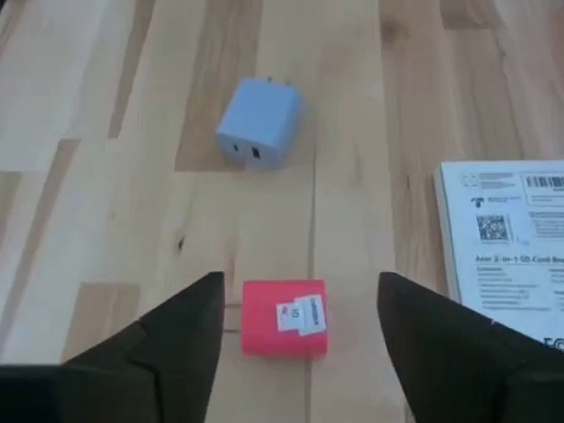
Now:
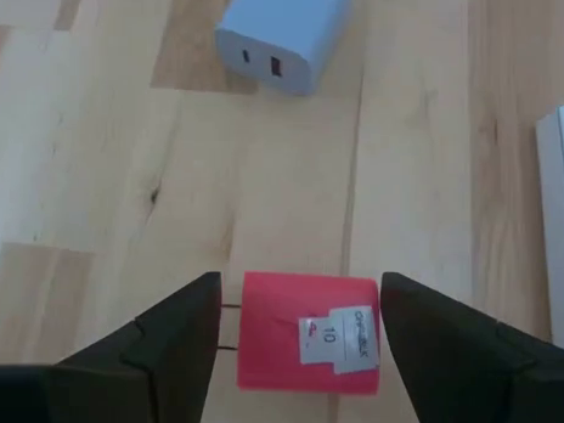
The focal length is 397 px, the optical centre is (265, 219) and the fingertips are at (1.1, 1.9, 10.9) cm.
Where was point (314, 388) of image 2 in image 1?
[288, 346]
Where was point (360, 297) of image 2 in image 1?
[314, 289]
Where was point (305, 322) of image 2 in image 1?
[280, 307]
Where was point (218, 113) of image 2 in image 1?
[220, 185]
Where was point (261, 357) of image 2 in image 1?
[254, 330]
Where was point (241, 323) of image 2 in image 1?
[242, 314]
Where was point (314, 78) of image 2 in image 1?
[281, 158]
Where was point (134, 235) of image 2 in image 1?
[168, 270]
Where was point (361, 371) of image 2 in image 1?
[315, 333]
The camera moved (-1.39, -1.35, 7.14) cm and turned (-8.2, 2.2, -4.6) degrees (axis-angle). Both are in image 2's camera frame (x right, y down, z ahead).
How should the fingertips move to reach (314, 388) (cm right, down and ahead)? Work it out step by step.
Match in image 1: (288, 346)
Lens distortion: small
With the camera's turn undone = (288, 346) rotated by (8.2, -2.2, 4.6) degrees = (265, 286)
Disparity in y = 286 - 388 = -102 px
Pixels from centre = 286 - 219 = 67 px
Depth = (focal length × move down - pixels from centre × move ahead) / disparity = (397 × (-1.35) - 67 × 7.14) / (-102) = (-535.95 - 478.38) / (-102) = -1014.33 / (-102) = 9.9 cm
Right of the camera = (x - centre x) × depth / focal length = (314 - 265) × 9.9 / 397 = 1.2 cm
Down from the camera = (y - centre y) × depth / focal length = (388 - 219) × 9.9 / 397 = 4.2 cm
Offset = (right, down, depth) - fingertips = (1.2, 4.2, 9.9) - (1.1, 1.9, 10.9) = (0.1, 2.3, -1.0) cm
Between the fingers? no
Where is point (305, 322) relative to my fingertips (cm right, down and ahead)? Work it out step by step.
Match in image 1: (280, 307)
Lens distortion: small
With the camera's turn undone = (280, 307) rotated by (8.2, -2.2, 4.6) degrees = (260, 249)
Disparity in y = 249 - 322 = -73 px
Pixels from centre = 249 - 219 = 30 px
Depth = (focal length × move down - pixels from centre × move ahead) / disparity = (397 × (-1.35) - 30 × 7.14) / (-73) = (-535.95 - 214.2) / (-73) = -750.15 / (-73) = 10.3 cm
Right of the camera = (x - centre x) × depth / focal length = (305 - 265) × 10.3 / 397 = 1.0 cm
Down from the camera = (y - centre y) × depth / focal length = (322 - 219) × 10.3 / 397 = 2.7 cm
Offset = (right, down, depth) - fingertips = (1.0, 2.7, 10.3) - (1.1, 1.9, 10.9) = (-0.1, 0.8, -0.6) cm
Between the fingers? yes
